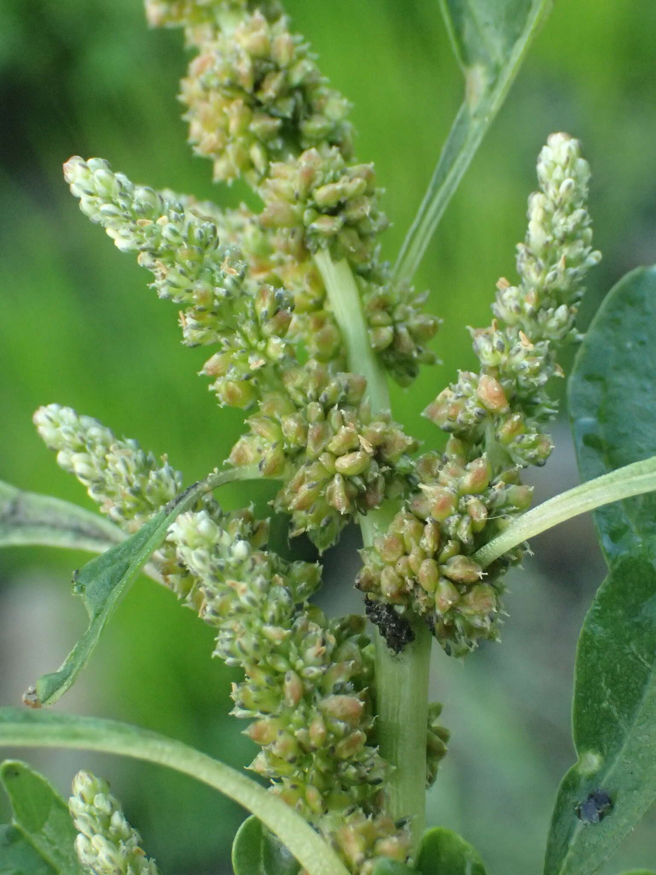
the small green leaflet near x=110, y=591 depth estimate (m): 0.078
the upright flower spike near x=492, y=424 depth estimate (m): 0.085
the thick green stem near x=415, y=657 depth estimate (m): 0.083
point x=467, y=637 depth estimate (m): 0.082
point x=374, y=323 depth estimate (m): 0.089
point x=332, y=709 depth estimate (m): 0.078
